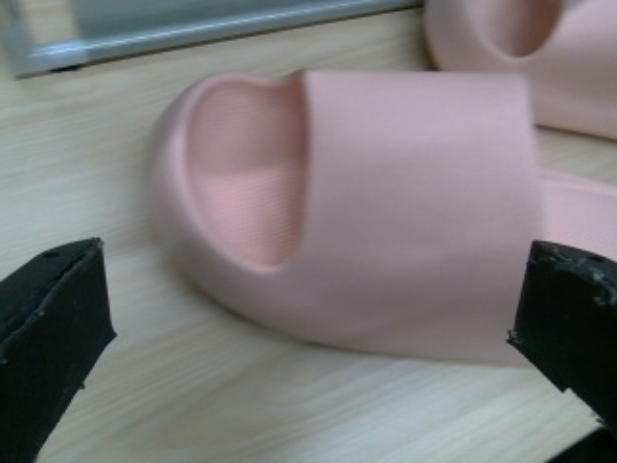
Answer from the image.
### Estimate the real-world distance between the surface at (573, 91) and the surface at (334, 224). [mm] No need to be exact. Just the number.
179

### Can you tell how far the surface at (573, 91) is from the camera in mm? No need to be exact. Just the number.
238

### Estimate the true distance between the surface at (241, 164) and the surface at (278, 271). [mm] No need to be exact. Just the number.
48

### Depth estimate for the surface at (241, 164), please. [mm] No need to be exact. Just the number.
166

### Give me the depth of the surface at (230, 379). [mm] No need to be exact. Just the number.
165

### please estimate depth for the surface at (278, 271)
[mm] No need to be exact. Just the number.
145

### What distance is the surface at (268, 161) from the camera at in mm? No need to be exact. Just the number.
168

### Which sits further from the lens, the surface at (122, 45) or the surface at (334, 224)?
surface at (122, 45)

